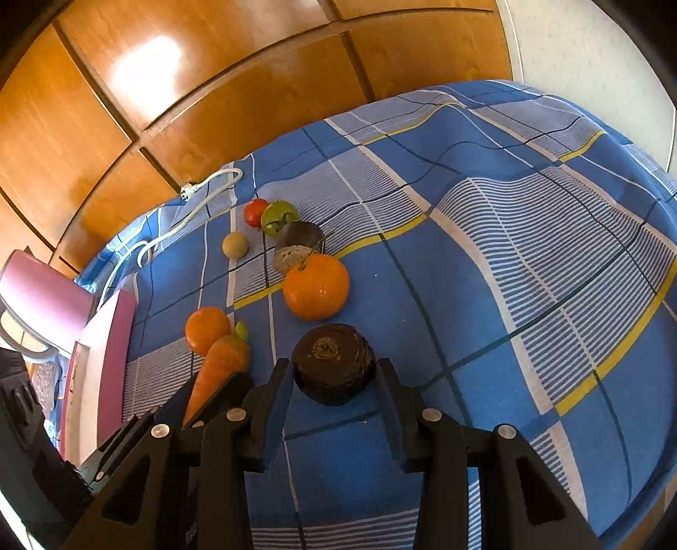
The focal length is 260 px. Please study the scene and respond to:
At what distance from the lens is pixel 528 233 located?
13.3cm

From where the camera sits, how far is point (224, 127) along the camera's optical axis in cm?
34.4

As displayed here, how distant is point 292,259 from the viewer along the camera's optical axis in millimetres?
165

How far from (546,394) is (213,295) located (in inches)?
9.91

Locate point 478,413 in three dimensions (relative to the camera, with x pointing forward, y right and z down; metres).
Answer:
(0.088, 0.061, 0.049)

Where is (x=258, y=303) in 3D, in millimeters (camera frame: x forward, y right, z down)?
(191, -56, 6)

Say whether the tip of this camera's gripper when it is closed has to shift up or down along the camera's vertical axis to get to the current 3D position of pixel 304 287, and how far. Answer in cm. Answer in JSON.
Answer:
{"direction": "up", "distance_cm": 4.1}

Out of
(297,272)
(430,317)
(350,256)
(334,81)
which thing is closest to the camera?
(430,317)

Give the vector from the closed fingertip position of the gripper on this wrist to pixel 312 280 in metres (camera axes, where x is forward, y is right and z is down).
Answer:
(0.015, -0.012, -0.044)

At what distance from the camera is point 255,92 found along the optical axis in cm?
31.3

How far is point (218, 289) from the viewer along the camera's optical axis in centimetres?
22.1

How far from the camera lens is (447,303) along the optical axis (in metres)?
0.12

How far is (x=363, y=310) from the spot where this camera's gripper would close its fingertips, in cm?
4.0

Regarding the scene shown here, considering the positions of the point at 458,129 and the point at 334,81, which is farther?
the point at 334,81

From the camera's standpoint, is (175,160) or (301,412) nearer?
(301,412)

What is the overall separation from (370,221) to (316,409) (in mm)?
139

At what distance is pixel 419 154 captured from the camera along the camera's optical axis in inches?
8.63

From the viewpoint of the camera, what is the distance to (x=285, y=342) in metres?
0.16

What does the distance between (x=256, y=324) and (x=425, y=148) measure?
22.8 cm

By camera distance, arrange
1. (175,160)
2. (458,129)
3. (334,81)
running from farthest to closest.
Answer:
(175,160) > (334,81) > (458,129)

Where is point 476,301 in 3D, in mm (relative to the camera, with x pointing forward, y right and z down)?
(112, 69, 3)

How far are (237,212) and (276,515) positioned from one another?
0.29m

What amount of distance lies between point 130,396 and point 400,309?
26.3 cm

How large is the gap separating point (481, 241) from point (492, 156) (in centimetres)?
12.7

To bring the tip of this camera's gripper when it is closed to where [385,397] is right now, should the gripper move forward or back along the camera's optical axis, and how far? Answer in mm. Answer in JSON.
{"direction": "back", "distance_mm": 36}

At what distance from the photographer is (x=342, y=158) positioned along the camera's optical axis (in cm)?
26.4
